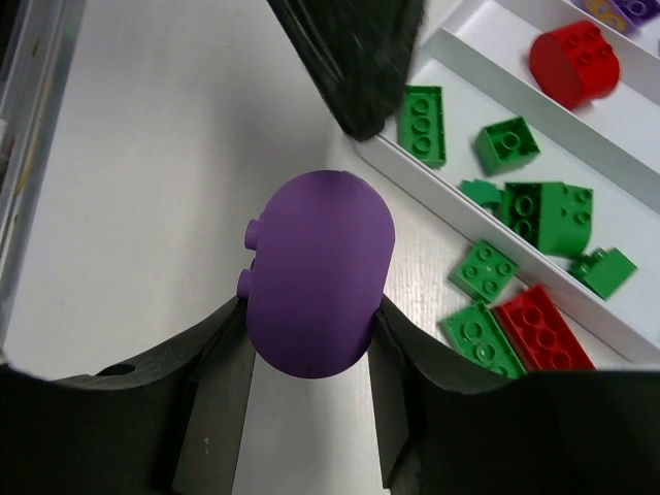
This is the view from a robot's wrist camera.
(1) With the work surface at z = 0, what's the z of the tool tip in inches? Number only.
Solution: 5.4
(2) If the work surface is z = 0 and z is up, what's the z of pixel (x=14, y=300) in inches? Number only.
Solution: 0.0
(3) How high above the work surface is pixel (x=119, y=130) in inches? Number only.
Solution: 0.0
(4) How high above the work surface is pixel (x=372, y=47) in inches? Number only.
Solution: 8.7
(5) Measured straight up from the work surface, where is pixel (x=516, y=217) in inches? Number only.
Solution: 0.8
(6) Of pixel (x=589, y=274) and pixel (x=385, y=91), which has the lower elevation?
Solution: pixel (x=589, y=274)
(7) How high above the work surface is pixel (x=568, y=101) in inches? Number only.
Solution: 0.8
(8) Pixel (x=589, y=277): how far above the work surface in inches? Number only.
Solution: 1.4
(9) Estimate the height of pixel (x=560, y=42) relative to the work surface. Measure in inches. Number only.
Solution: 1.6
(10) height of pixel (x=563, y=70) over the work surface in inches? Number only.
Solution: 1.3
